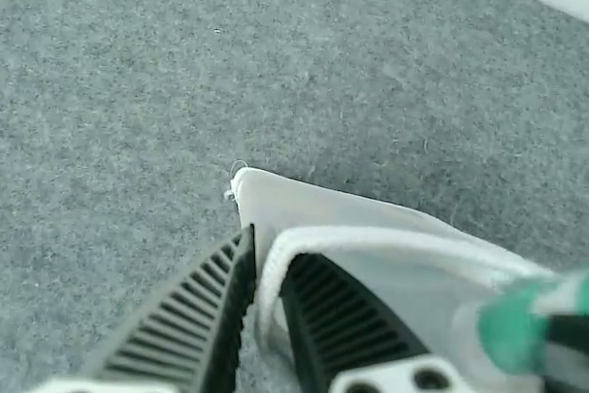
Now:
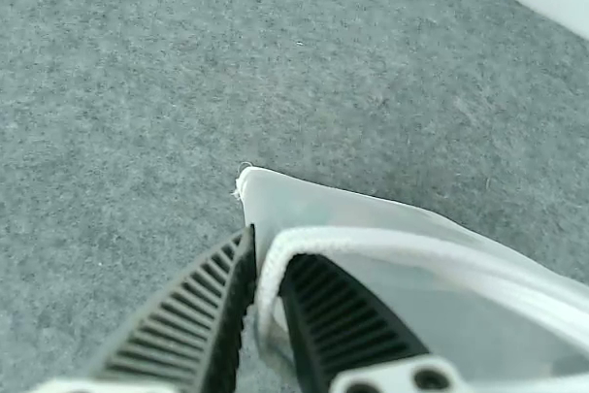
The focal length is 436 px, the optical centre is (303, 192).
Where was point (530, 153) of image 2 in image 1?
[467, 113]
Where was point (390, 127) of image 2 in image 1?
[324, 106]
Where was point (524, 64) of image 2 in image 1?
[452, 25]
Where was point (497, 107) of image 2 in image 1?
[429, 71]
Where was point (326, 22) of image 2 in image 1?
[247, 10]
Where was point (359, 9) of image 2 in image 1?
out of view
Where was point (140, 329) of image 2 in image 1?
on the gripper
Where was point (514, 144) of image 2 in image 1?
[451, 105]
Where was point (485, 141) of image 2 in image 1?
[421, 106]
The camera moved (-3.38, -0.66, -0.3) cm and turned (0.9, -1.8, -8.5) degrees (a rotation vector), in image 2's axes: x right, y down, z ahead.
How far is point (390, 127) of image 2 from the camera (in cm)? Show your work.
Same point in image 1: (324, 106)
Lens distortion: small
With the camera's turn undone = (324, 106) rotated by (-0.9, 1.8, 8.5) degrees = (350, 118)
Parallax in x = 350 - 390 = -40 px
Pixels from centre = 350 - 303 = 47 px
Depth = (focal length × move right - pixels from centre × move ahead) / parallax = (436 × (-3.38) - 47 × (-0.3)) / (-40) = (-1473.68 - (-14.1)) / (-40) = -1459.58 / (-40) = 36.5 cm
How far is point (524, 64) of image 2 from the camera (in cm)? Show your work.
Same point in image 1: (452, 25)
Lens distortion: small
With the camera's turn undone = (452, 25) rotated by (-0.9, 1.8, 8.5) degrees = (489, 56)
Parallax in x = 489 - 524 = -35 px
Pixels from centre = 489 - 303 = 186 px
Depth = (focal length × move right - pixels from centre × move ahead) / parallax = (436 × (-3.38) - 186 × (-0.3)) / (-35) = (-1473.68 - (-55.8)) / (-35) = -1417.88 / (-35) = 40.5 cm
